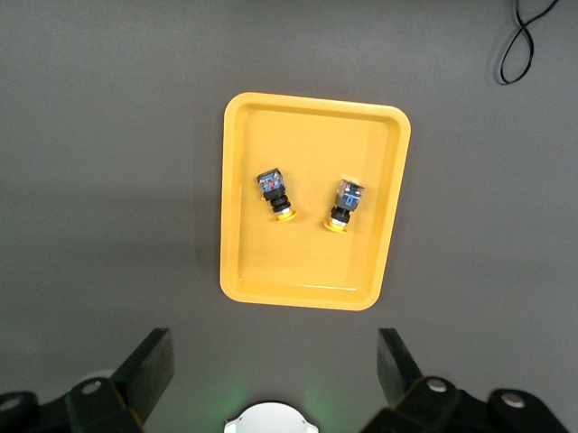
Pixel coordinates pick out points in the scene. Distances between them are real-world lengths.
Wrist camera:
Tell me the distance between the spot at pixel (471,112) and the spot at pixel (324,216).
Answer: ~268 mm
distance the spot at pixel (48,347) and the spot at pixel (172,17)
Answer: ~622 mm
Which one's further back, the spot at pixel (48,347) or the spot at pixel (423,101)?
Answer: the spot at pixel (48,347)
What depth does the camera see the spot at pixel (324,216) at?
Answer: ~566 mm
